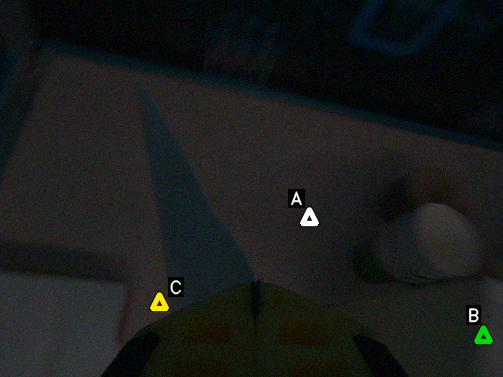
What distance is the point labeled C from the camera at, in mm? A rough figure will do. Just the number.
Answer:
406
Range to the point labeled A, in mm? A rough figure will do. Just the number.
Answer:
524
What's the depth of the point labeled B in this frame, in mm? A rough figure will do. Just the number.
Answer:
212
